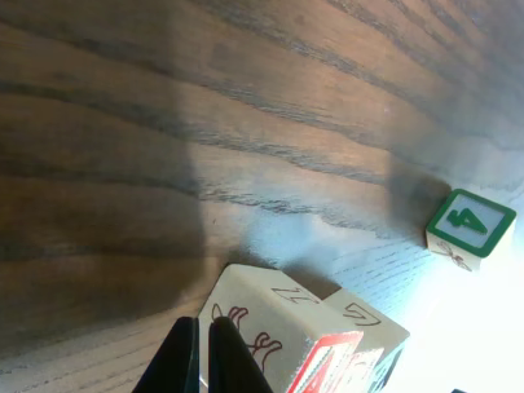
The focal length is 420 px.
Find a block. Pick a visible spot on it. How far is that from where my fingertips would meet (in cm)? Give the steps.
Where the fingertips would meet: at (196, 337), depth: about 9.5 cm
Block: at (470, 232), depth: about 20.3 cm
Ahead = object depth - fingertip depth = 20.3 - 9.5 = 10.8 cm
Right of the fingertips: about 13.2 cm
Down from the fingertips: about -1.3 cm
Total distance = sqrt(ahead^2 + right^2 + down^2) = sqrt(10.8^2 + 13.2^2 + (-1.3)^2) = 17.1 cm
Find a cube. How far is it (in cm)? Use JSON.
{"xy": [386, 335], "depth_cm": 14.4}
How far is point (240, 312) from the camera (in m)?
0.105
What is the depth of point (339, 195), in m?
0.137
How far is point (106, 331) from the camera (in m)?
0.092
